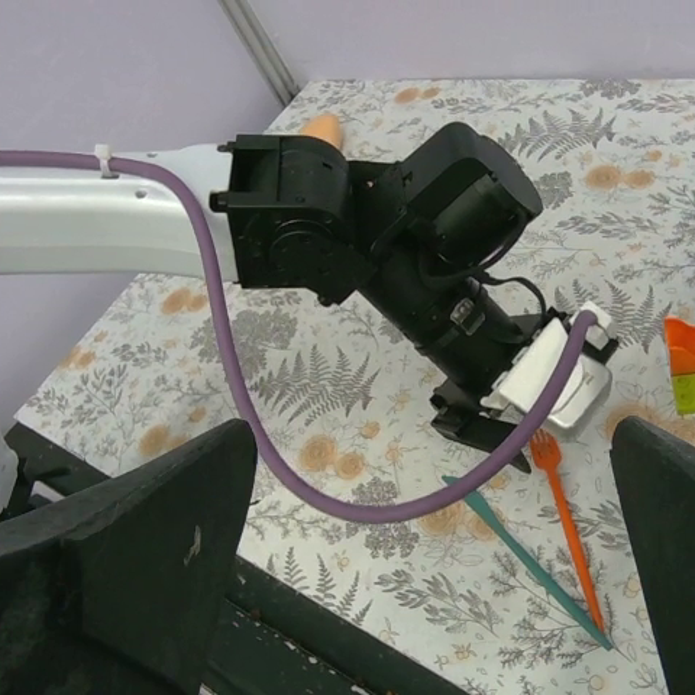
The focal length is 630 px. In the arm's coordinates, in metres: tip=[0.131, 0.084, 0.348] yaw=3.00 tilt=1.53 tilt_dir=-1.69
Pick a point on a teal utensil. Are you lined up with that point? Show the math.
Teal utensil: at (482, 507)
Going straight down, the gripper lands at: (615, 683)
Offset right in the image ≈ -0.084 m
Offset up in the image ≈ 0.135 m
Image right, in the arm's axes = (cos(yaw), sin(yaw)) = (cos(3.00), sin(3.00)) = (-0.990, 0.141)
Image up, in the arm's axes = (-sin(yaw), cos(yaw)) = (-0.141, -0.990)
Move = offset right · image right + offset up · image up = -0.084 · (-0.990, 0.141) + 0.135 · (-0.141, -0.990) = (0.064, -0.145) m
New position = tip + move = (0.131, 0.084) + (0.064, -0.145) = (0.195, -0.061) m
Length of the move = √(0.064² + (-0.145)²) = 0.158 m
Lined up (within 0.02 m)? 0.158 ≥ 0.02, so no
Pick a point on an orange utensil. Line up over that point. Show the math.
Orange utensil: at (546, 455)
Going straight down, the gripper lands at: (615, 683)
Offset right in the image ≈ -0.028 m
Offset up in the image ≈ 0.172 m
Image right, in the arm's axes = (cos(yaw), sin(yaw)) = (cos(3.00), sin(3.00)) = (-0.990, 0.141)
Image up, in the arm's axes = (-sin(yaw), cos(yaw)) = (-0.141, -0.990)
Move = offset right · image right + offset up · image up = -0.028 · (-0.990, 0.141) + 0.172 · (-0.141, -0.990) = (0.003, -0.174) m
New position = tip + move = (0.131, 0.084) + (0.003, -0.174) = (0.134, -0.090) m
Length of the move = √(0.003² + (-0.174)²) = 0.174 m
Lined up before moving (within 0.02 m)? 0.174 ≥ 0.02, so no
